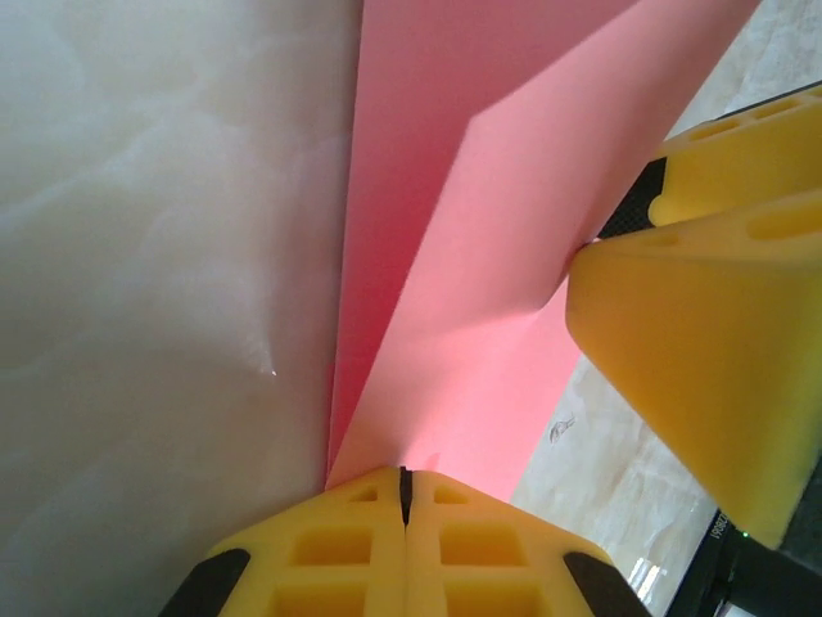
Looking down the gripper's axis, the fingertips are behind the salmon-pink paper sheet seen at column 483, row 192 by 0.007 m.
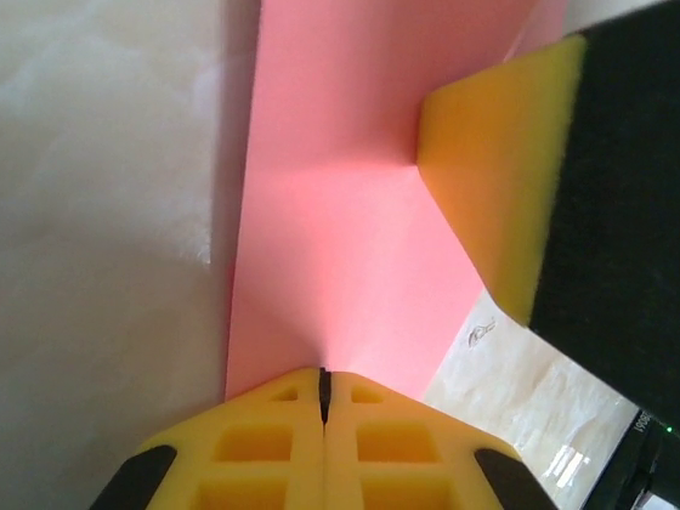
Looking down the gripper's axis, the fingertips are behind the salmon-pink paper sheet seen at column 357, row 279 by 0.011 m.
